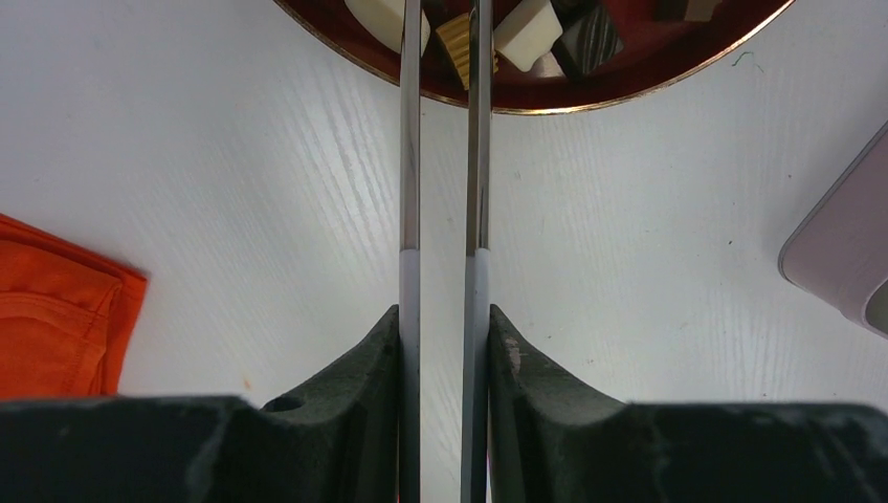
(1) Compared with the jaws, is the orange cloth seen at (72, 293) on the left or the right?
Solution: left
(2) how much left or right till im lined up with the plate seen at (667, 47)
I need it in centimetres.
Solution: right by 10.4
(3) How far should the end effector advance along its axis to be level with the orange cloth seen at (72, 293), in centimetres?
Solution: 4.7
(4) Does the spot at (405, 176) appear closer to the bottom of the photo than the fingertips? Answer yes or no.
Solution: No
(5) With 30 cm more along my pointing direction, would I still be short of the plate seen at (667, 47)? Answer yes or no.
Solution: No
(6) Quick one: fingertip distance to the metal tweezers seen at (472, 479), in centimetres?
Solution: 5.5
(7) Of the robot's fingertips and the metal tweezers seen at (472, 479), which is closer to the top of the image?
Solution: The robot's fingertips
